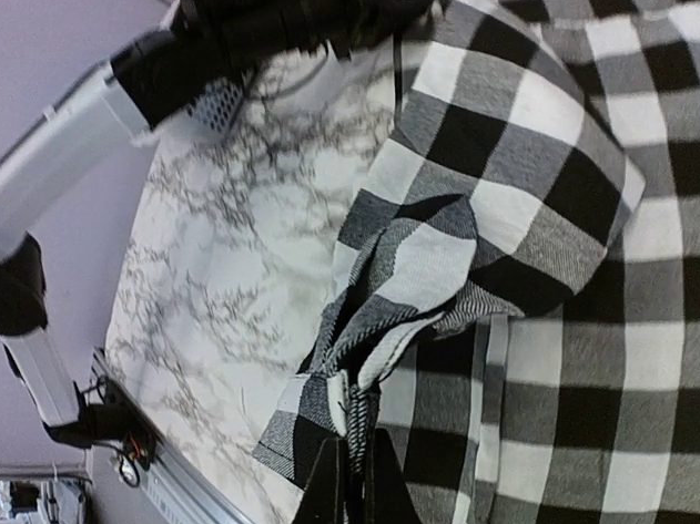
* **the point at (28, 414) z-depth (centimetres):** 51.9
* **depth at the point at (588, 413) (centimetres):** 18.3
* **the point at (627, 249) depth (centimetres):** 19.5
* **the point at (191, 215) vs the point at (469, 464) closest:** point at (469, 464)
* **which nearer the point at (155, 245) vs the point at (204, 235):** point at (204, 235)
